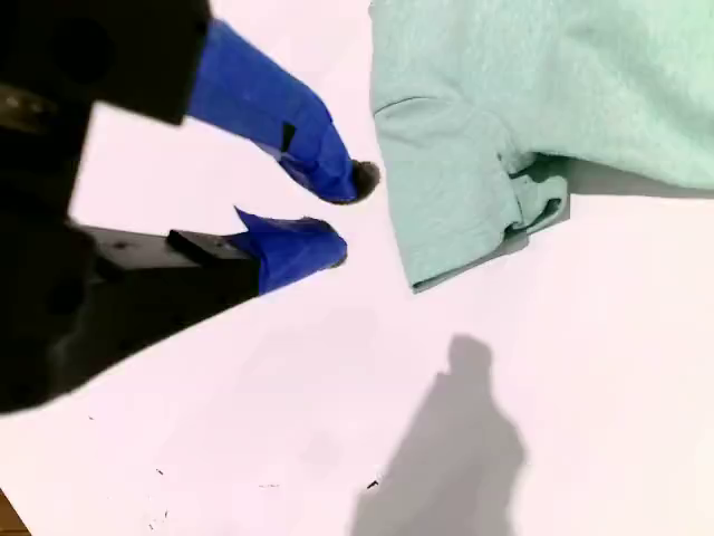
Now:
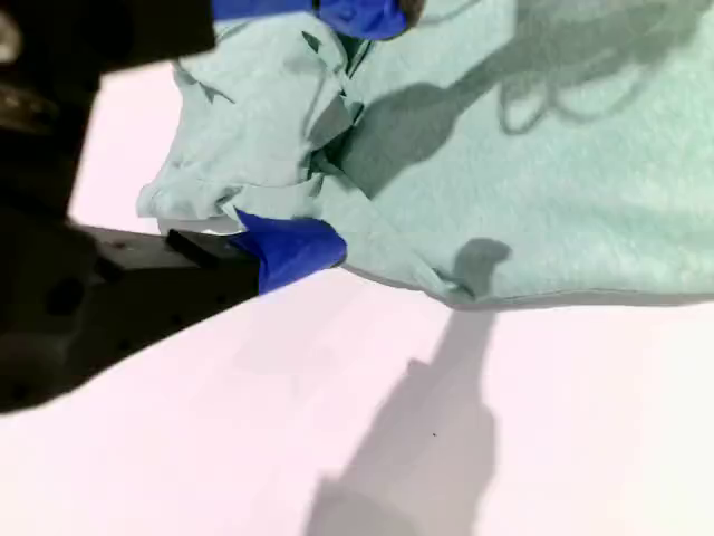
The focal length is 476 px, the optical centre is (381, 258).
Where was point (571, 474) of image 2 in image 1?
out of view
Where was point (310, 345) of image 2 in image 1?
[590, 247]
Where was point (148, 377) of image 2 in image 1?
[351, 276]
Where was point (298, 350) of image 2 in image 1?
[569, 252]
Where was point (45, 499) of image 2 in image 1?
[240, 388]
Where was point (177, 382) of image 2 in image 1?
[390, 282]
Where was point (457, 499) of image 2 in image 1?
out of view
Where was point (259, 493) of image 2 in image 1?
[522, 410]
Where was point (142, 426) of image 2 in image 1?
[348, 325]
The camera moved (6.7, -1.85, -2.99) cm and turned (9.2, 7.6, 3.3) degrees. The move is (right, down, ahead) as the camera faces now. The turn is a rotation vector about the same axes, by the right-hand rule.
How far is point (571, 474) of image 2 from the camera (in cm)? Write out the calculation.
Match in image 1: out of view, so can't triangulate
Estimated depth ≈ 11.8 cm
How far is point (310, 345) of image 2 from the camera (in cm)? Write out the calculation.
Match in image 1: (590, 247)
Lens distortion: too large to triangulate
Estimated depth ≈ 17.4 cm
